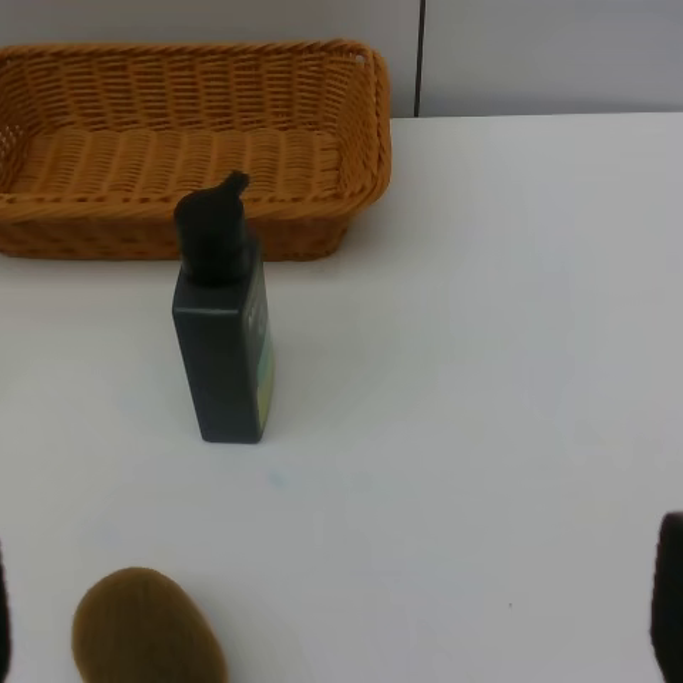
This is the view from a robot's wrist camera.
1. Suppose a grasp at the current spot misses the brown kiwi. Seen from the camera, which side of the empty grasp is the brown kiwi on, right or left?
Left
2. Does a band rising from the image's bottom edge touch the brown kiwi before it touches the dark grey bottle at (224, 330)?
Yes
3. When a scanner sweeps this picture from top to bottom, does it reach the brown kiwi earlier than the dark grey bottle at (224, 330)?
No
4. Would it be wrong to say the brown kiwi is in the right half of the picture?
Yes
